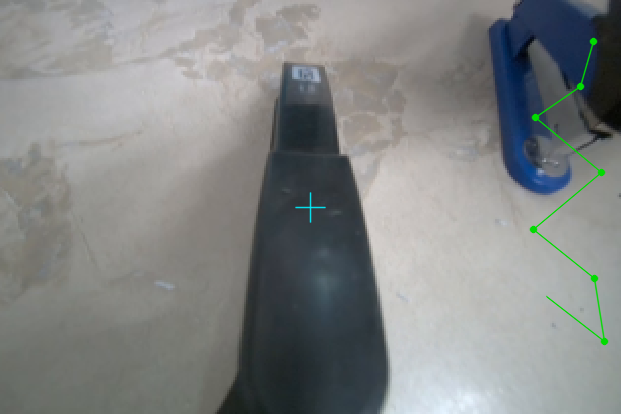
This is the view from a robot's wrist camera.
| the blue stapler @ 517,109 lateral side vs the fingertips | right |
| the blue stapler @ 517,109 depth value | 163 millimetres |
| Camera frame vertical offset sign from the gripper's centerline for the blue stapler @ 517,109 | up |
